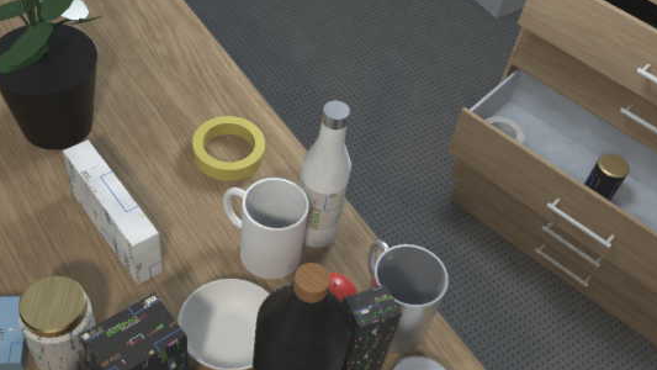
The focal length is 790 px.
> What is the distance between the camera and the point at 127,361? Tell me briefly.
From the viewpoint of this photo, the point at 127,361 is 75.2 cm away.
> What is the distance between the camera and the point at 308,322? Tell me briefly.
From the viewpoint of this photo, the point at 308,322 is 67.3 cm away.
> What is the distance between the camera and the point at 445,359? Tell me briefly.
From the viewpoint of this photo, the point at 445,359 is 97.5 cm away.
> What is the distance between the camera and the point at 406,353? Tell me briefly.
From the viewpoint of this photo, the point at 406,353 is 97.4 cm away.
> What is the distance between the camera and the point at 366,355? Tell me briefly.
From the viewpoint of this photo, the point at 366,355 is 83.5 cm away.
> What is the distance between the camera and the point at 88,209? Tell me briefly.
From the viewpoint of this photo, the point at 88,209 is 103.1 cm away.
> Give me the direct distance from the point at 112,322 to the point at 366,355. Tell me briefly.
A string stretched from the point at 112,322 to the point at 366,355 would measure 26.8 cm.
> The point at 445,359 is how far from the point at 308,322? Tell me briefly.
From the point at 308,322 to the point at 445,359 it is 35.6 cm.
